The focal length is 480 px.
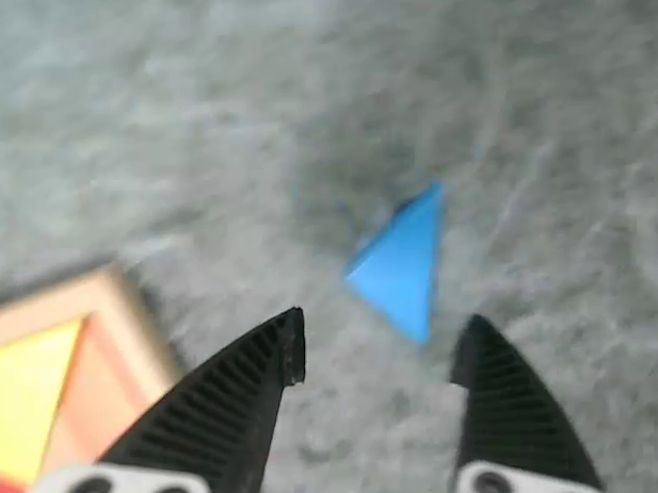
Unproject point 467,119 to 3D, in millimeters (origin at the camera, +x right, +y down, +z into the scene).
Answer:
(36, -33, 128)

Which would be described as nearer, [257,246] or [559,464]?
[559,464]

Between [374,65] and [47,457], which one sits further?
[47,457]

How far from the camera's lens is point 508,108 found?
12.6 cm

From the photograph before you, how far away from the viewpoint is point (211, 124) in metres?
0.132

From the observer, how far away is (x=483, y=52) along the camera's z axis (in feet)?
0.399

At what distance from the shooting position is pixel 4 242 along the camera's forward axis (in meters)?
0.148

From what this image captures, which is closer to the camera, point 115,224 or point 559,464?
point 559,464

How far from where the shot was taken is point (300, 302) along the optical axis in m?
0.151

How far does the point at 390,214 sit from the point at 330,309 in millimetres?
36

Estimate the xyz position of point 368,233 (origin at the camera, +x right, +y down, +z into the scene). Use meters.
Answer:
(0.012, -0.004, 0.141)

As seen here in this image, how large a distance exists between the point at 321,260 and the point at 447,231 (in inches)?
1.49

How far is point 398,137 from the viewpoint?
13.0cm

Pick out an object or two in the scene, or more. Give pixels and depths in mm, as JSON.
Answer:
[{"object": "light blue triangle", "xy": [402, 264], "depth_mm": 131}, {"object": "tray", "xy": [108, 296], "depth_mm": 147}]

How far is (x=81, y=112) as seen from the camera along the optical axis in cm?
13.2

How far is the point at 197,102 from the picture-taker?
0.426 feet

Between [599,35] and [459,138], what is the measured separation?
1.59 inches

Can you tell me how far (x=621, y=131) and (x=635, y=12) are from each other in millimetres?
29
